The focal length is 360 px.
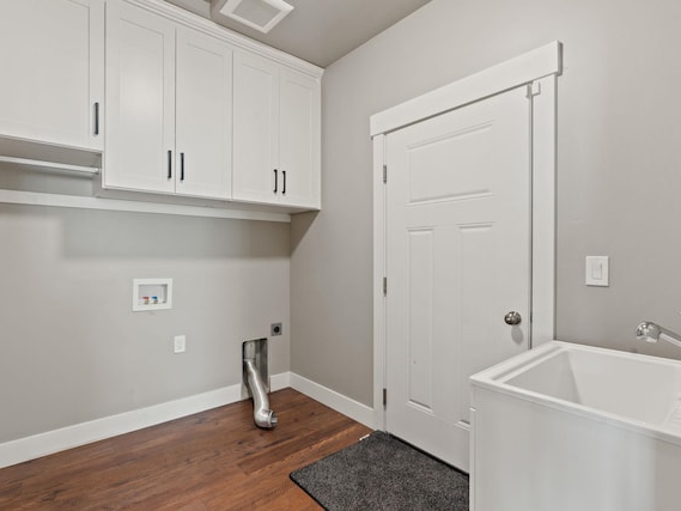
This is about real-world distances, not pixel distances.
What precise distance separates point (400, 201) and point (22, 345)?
2365mm

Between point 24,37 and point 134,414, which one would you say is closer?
point 24,37

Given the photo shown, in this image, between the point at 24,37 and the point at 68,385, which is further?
the point at 68,385

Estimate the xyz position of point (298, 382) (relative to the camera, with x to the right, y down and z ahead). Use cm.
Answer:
(-37, 110, 311)

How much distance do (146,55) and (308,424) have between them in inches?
99.8

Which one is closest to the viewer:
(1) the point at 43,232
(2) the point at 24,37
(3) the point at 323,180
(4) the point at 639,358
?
(4) the point at 639,358

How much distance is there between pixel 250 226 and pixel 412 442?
77.5 inches

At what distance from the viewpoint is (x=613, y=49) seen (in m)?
1.48

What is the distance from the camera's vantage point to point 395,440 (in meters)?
2.28

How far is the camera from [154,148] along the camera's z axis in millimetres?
2069

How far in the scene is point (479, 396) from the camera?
1099 mm

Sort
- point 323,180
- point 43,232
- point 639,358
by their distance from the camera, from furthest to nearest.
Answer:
1. point 323,180
2. point 43,232
3. point 639,358

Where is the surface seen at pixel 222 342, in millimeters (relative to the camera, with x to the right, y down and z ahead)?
(-938, 688, 2806)

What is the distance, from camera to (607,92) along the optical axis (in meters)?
1.50

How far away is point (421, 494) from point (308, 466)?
2.03ft

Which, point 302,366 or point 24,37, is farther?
point 302,366

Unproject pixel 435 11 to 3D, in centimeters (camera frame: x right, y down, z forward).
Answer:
(54, -141, 210)

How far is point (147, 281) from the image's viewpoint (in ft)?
8.02

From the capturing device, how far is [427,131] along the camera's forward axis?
2.12 m

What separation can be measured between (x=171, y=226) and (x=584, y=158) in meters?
2.47

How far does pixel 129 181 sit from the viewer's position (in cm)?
198

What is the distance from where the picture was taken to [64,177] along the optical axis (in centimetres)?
211

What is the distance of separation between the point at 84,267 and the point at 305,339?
1.69 m
